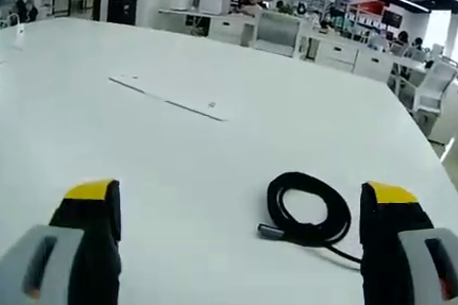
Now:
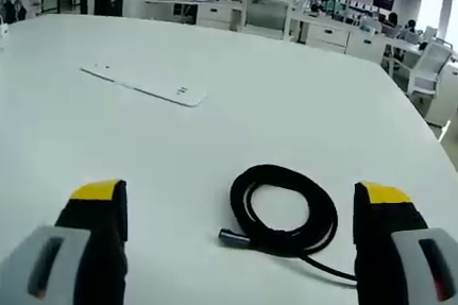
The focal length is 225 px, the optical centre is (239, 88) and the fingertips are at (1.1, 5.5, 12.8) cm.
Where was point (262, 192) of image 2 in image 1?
[290, 195]
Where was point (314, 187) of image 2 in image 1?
[332, 191]
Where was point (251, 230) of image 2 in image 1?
[282, 224]
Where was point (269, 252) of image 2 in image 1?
[297, 242]
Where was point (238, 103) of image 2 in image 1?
[263, 118]
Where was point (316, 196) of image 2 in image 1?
[333, 199]
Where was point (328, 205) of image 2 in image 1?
[344, 208]
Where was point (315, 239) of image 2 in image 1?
[333, 233]
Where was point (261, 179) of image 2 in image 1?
[289, 184]
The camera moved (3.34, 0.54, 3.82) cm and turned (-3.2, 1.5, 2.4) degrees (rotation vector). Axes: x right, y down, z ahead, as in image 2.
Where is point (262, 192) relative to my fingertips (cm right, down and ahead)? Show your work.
Match in image 1: (290, 195)
Lens distortion: too large to triangulate
Depth by eye ≈ 19.8 cm
Right of the camera ≈ 2.1 cm
Down from the camera ≈ 9.9 cm
Offset = (right, down, depth) - fingertips = (2.1, 9.9, 19.8) - (1.1, 5.5, 12.8) = (1.0, 4.4, 7.0) cm
Is that point where the fingertips would close? no
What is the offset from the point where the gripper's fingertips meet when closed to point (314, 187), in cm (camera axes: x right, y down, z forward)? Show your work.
Match in image 1: (332, 191)
Lens distortion: too large to triangulate
Depth by eye ≈ 19.4 cm
Right of the camera ≈ 7.2 cm
Down from the camera ≈ 9.5 cm
Offset = (right, down, depth) - fingertips = (7.2, 9.5, 19.4) - (1.1, 5.5, 12.8) = (6.1, 4.0, 6.6) cm
Is that point where the fingertips would close? no
